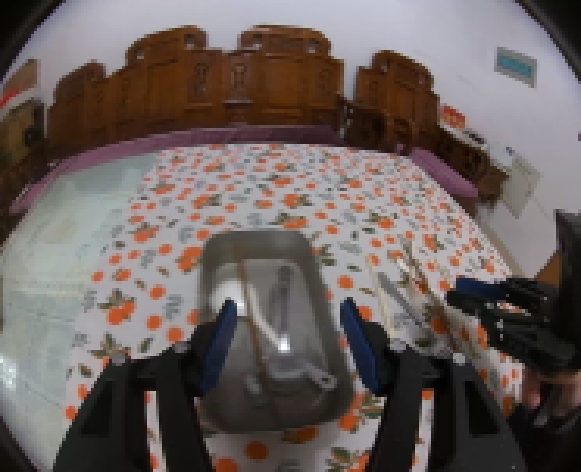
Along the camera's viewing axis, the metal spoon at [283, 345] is twenty-two centimetres out.
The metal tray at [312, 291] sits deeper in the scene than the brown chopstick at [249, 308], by three centimetres.
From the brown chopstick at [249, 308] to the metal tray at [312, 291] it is eight centimetres.
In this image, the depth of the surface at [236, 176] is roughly forty-five centimetres.
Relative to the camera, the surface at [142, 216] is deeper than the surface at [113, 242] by five centimetres.
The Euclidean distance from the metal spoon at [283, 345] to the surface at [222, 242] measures fourteen centimetres.
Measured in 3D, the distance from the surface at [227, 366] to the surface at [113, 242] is twenty-eight centimetres.
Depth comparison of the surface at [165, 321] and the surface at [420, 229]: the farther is the surface at [420, 229].
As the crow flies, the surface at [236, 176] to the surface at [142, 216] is twenty-two centimetres.
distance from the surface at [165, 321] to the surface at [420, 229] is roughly forty-six centimetres
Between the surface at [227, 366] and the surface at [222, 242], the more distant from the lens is the surface at [222, 242].
